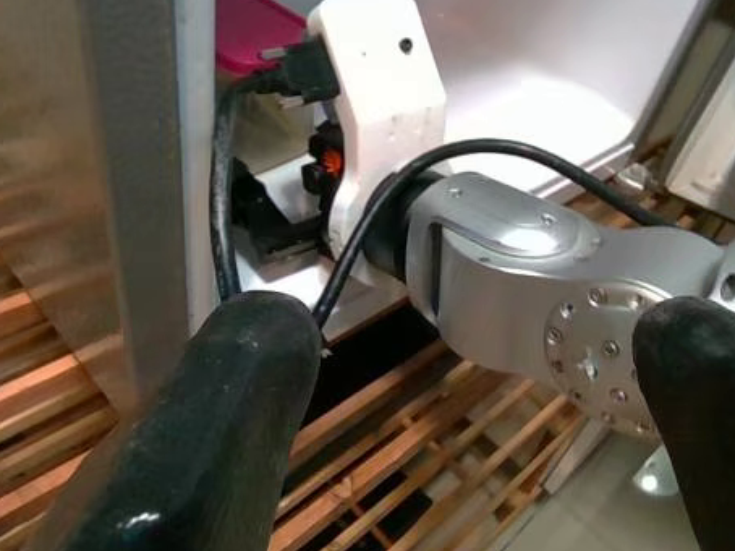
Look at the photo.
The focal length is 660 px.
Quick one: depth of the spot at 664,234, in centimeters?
Approx. 19.7 cm.

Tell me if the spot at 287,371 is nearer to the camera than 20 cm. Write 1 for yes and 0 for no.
1

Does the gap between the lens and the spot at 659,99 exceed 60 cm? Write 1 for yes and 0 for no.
0

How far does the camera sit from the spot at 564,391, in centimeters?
Approx. 20.7 cm.

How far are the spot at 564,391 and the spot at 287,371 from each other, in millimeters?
Approx. 143 mm.

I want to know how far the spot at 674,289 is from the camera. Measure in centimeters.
Approx. 17.6 cm.

